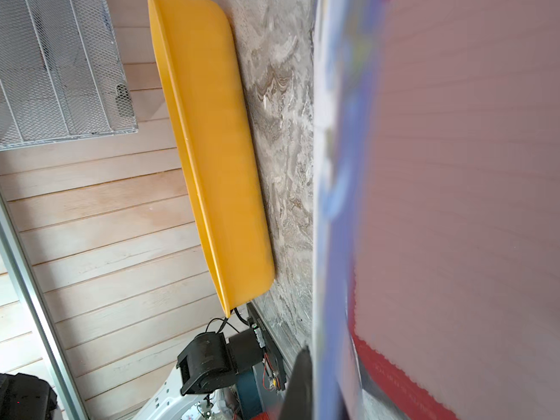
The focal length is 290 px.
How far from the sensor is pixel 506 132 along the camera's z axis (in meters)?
0.078

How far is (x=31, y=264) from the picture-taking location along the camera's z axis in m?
0.697

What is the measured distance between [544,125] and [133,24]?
0.808m

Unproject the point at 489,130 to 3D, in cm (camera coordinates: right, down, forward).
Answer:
(6.7, -2.3, 8.2)

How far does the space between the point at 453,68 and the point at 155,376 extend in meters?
0.965

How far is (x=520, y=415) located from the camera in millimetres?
97

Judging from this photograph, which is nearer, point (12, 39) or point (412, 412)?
point (412, 412)

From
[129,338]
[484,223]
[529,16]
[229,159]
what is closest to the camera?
[529,16]

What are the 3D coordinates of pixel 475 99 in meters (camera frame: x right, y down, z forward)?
(0.063, -0.033, 0.084)

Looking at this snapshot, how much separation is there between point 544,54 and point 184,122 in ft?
0.890

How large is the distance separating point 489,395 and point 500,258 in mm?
58

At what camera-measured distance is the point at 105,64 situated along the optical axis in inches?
24.10

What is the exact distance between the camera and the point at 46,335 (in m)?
0.703

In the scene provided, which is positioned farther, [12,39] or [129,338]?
[129,338]

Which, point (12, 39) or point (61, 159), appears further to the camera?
point (61, 159)

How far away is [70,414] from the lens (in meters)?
0.737

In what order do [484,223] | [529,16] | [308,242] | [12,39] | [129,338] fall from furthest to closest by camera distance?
[129,338], [12,39], [308,242], [484,223], [529,16]

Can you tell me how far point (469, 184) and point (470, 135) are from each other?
0.016m

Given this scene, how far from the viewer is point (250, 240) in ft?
1.111

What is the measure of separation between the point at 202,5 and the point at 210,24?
23 mm

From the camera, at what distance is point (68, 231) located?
71.1 centimetres

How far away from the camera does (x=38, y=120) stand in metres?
0.615

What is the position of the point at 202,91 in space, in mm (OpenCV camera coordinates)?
(-74, -108, 290)
